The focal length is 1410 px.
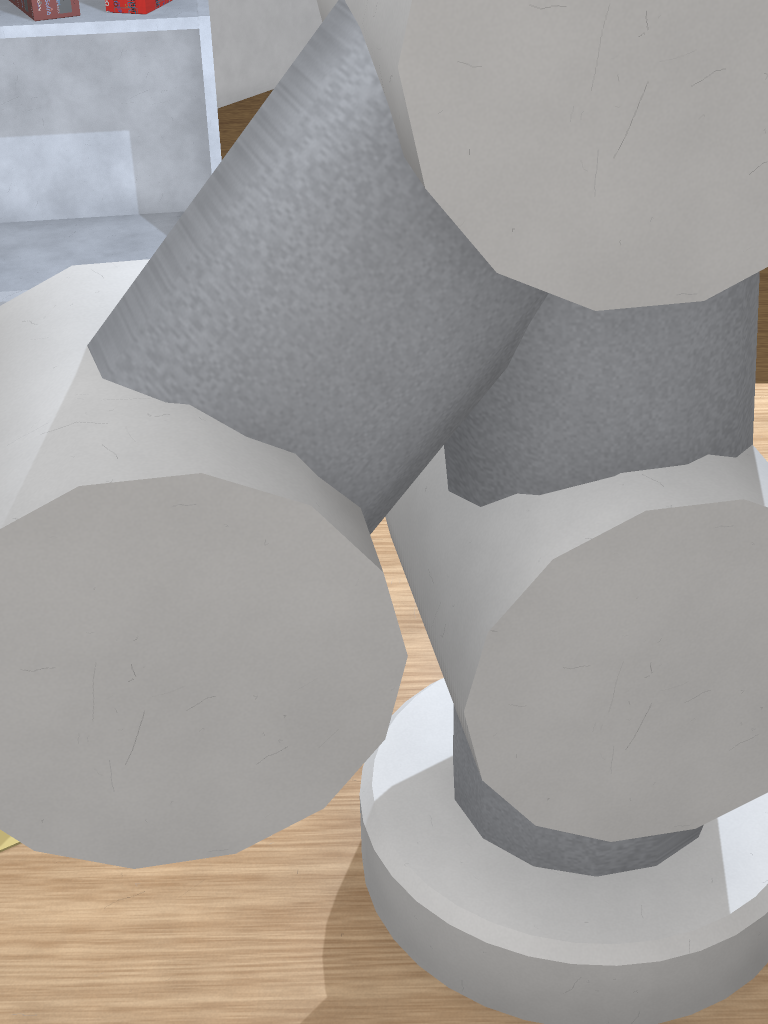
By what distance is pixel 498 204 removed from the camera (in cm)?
27.6

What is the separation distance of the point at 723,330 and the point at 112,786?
175 millimetres

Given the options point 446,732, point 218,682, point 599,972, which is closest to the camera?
point 218,682

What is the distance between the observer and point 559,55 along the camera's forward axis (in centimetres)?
26.2

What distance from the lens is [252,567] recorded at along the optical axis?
0.292 m

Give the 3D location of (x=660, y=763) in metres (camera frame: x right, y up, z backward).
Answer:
(0.072, -0.065, -0.365)

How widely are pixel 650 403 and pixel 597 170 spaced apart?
0.228ft

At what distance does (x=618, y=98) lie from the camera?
26.9cm

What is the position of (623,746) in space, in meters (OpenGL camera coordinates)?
(0.061, -0.060, -0.359)

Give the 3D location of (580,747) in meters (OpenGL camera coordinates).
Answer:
(0.050, -0.060, -0.357)

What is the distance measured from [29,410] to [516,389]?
0.112 metres

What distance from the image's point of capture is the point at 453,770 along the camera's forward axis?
0.448m

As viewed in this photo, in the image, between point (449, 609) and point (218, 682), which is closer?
point (218, 682)

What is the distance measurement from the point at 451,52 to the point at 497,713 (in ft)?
0.525

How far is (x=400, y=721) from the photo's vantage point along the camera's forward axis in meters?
0.469

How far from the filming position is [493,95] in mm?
264

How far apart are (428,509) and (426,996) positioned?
0.148m

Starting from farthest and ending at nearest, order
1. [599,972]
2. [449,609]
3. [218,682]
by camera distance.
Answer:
[599,972] > [449,609] > [218,682]

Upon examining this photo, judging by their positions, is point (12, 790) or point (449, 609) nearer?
point (12, 790)

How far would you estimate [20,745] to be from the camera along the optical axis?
0.304m

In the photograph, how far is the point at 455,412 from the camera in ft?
1.062

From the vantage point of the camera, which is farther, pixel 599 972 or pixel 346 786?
pixel 346 786

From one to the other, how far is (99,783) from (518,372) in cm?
13.4
